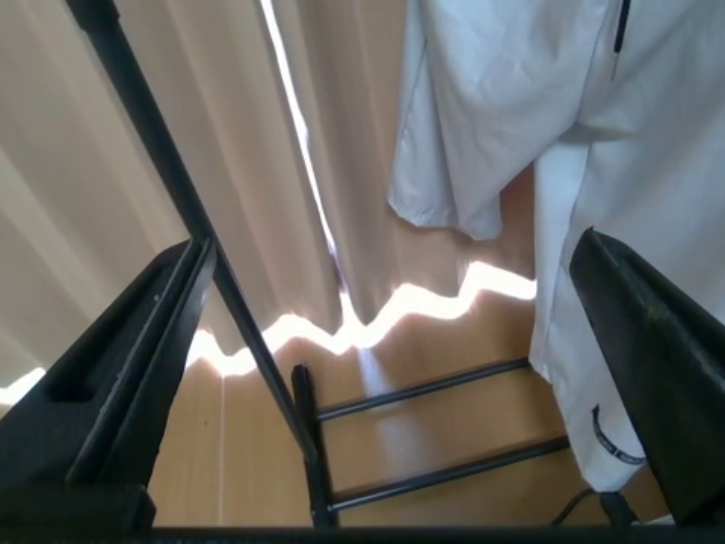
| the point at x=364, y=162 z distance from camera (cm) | 73 |
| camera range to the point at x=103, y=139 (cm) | 65 |
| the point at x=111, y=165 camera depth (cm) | 68 |
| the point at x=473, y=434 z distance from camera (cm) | 80 |
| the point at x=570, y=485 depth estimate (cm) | 73 |
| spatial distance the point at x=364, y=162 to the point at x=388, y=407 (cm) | 42 |
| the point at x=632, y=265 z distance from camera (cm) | 14 |
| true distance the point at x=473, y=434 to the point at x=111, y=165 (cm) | 69 |
